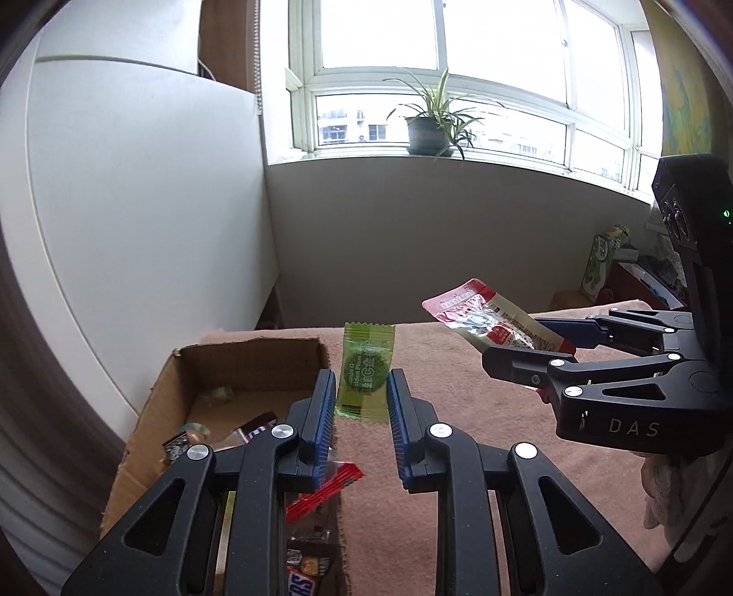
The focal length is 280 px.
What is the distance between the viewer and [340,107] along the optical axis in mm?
1191

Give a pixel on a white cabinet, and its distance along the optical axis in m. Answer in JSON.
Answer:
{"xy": [138, 229], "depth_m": 0.228}

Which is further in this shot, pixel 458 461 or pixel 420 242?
pixel 420 242

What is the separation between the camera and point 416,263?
811 millimetres

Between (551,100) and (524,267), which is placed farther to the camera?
(551,100)

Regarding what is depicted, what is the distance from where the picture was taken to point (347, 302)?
875 millimetres

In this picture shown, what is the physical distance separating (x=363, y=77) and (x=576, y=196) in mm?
1118

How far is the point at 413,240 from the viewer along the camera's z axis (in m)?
0.773

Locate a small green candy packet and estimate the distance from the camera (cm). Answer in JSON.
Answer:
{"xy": [365, 375], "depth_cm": 12.5}

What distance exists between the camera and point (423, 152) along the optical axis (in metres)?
0.738

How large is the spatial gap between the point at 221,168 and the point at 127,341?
0.355 metres

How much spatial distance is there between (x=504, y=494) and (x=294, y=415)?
7.3cm

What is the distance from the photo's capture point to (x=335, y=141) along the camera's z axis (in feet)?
4.253

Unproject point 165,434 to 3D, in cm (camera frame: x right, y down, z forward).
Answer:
(-18.5, 12.2, 19.8)

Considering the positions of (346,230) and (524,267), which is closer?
(346,230)

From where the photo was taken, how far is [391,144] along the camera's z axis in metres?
1.287

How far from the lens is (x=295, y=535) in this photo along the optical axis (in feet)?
0.499

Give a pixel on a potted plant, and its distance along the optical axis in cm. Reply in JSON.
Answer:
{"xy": [431, 129], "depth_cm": 66.8}

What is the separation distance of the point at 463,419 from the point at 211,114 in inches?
22.53

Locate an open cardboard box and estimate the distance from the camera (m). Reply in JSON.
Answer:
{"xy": [151, 404], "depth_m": 0.191}

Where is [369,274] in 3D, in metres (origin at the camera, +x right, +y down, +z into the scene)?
(0.025, -0.090, 0.827)
